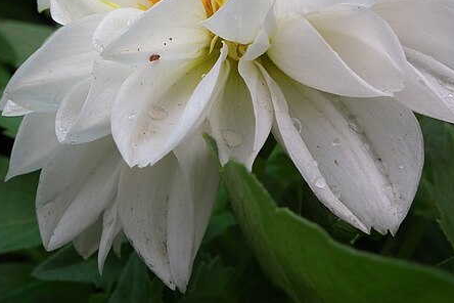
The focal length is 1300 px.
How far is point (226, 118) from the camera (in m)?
0.27
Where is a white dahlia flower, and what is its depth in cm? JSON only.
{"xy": [251, 55], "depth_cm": 26.8}
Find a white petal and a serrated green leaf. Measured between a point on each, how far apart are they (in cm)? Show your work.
White petal: pixel (360, 152), depth: about 26.5 cm
Serrated green leaf: pixel (329, 256), depth: about 24.2 cm
Difference across the image: about 2.0 cm
Depth difference = 26.5 - 24.2 = 2.3 cm
Straight-line distance = sqrt(difference across the image^2 + depth difference^2) = sqrt(2.0^2 + 2.3^2) = 3.0 cm
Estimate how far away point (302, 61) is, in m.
0.27
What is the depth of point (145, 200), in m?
0.27
